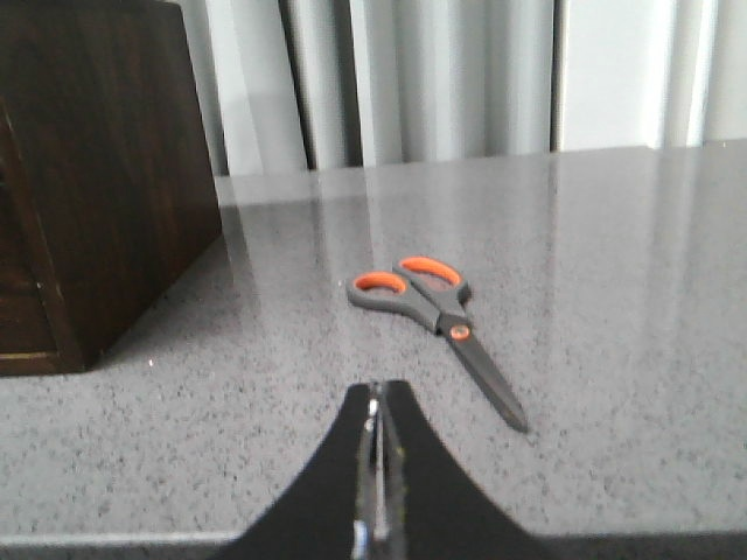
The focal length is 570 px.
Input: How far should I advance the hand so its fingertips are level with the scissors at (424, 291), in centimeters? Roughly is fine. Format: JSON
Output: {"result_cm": 25}
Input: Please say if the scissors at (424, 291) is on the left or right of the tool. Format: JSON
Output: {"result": "right"}
